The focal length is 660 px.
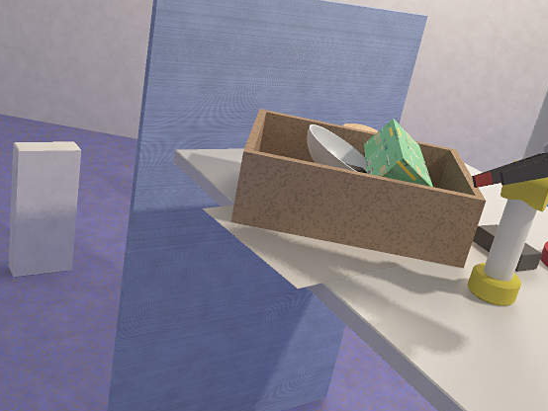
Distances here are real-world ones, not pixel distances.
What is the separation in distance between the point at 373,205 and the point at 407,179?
0.226ft

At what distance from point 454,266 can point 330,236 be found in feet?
0.674

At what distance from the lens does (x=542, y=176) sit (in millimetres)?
643

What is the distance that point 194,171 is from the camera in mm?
1246

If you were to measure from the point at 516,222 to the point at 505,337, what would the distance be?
0.162 meters

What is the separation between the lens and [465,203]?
101.0 centimetres

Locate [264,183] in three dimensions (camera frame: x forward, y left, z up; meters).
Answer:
(1.022, 0.014, 0.034)

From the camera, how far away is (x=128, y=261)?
60.72 inches

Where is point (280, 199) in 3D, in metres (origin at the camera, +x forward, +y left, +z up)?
(1.031, -0.010, 0.010)

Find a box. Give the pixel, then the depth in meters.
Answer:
(396, 155), 1.047 meters

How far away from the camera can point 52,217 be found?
2.473m

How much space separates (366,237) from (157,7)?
64.0 cm

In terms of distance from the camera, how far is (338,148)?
122.5 cm

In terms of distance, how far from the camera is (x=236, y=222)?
41.40 inches

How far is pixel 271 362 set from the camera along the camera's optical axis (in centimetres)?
195.5
